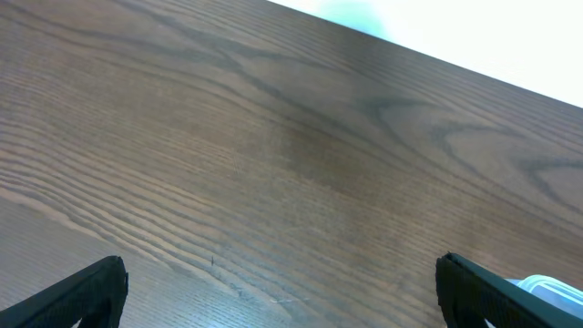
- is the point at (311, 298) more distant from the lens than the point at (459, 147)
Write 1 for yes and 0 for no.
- 0
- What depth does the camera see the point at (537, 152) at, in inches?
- 13.9 inches
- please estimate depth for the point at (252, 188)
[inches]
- 13.2 inches
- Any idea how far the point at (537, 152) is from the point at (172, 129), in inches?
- 17.3 inches
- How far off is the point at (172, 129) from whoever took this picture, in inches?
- 13.8 inches
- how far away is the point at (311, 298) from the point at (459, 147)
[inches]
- 9.7 inches
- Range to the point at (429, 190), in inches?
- 13.4 inches
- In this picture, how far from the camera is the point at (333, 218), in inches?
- 12.9 inches
